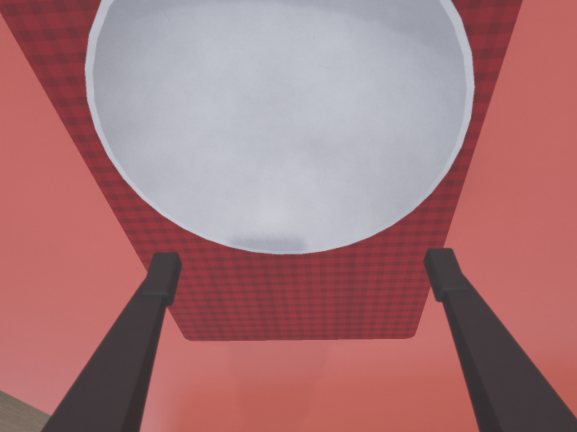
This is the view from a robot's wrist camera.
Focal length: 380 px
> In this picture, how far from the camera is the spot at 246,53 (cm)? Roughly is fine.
Around 19 centimetres
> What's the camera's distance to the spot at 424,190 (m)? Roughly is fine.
Around 0.20 metres
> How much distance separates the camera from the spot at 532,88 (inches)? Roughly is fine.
Around 8 inches
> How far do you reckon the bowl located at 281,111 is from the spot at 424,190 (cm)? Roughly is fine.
Around 9 centimetres
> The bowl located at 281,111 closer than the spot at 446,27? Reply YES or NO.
NO
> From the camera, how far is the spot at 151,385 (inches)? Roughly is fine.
Around 20 inches
